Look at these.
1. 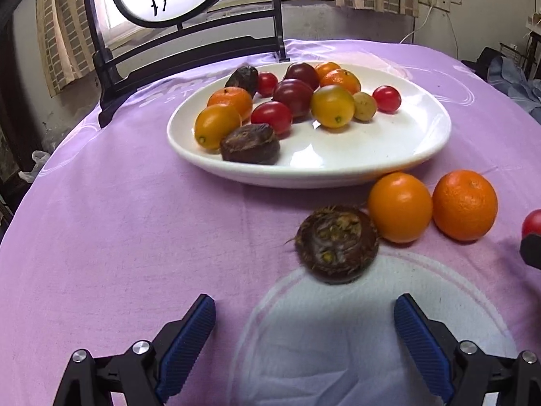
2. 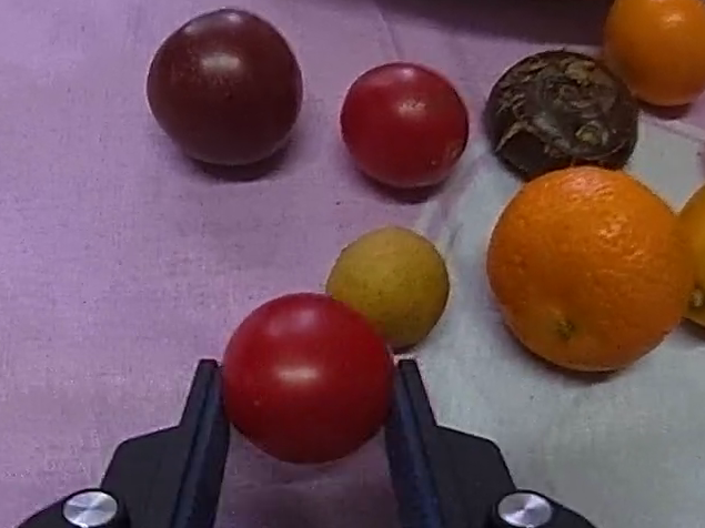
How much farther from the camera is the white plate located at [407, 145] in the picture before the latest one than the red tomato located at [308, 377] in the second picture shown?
7.5 centimetres

